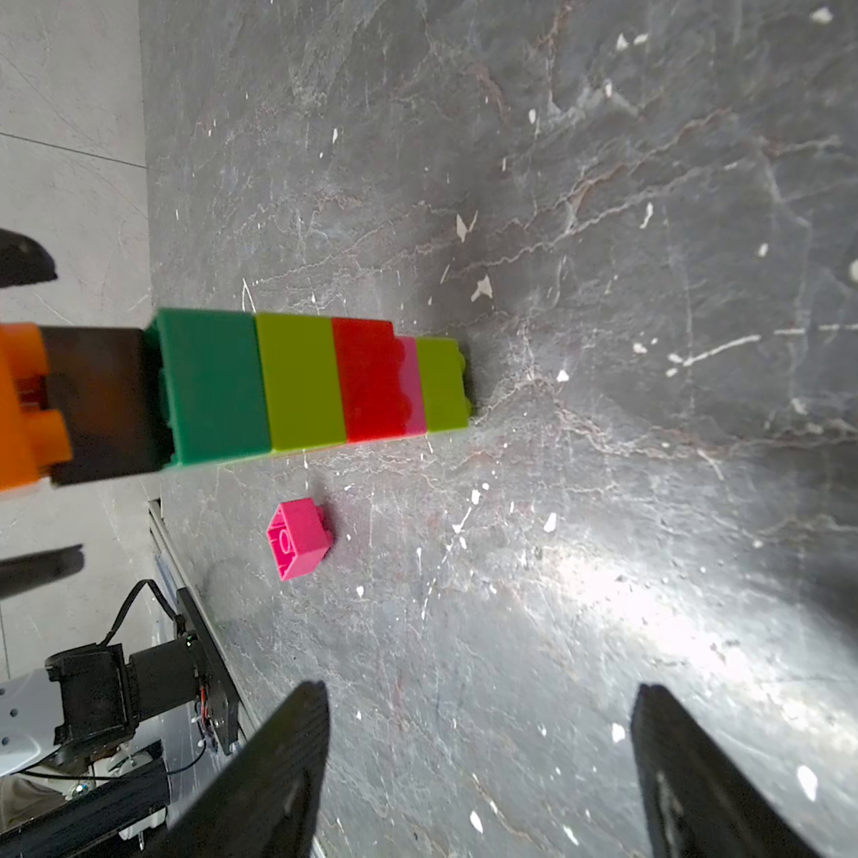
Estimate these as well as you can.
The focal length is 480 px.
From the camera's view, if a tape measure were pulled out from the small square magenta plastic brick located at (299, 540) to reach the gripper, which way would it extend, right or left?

right

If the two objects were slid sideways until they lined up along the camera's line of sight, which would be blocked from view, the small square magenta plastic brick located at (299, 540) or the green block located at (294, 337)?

the small square magenta plastic brick

